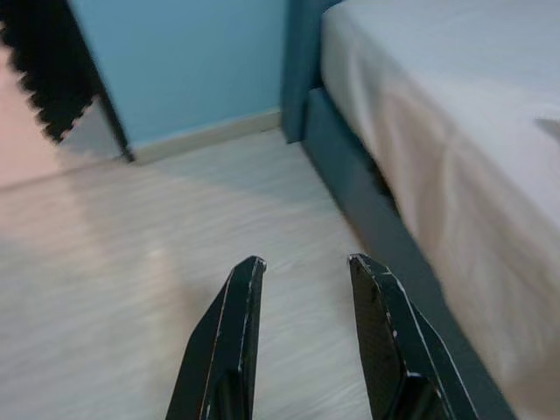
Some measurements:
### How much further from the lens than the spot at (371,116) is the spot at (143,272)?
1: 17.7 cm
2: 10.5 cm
1

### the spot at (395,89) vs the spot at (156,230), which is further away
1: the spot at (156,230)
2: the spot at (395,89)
1

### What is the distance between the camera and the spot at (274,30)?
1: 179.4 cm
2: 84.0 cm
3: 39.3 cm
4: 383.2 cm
2

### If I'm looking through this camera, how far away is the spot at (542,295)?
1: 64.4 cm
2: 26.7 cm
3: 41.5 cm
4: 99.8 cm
3

